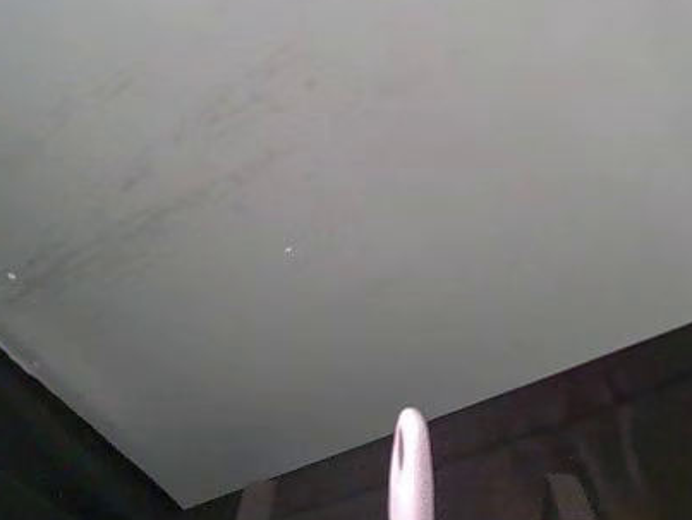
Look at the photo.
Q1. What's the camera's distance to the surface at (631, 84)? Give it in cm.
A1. 61.2

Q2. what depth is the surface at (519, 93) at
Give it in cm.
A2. 63.0

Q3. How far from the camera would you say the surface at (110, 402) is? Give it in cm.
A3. 93.4

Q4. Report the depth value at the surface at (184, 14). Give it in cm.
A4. 63.3

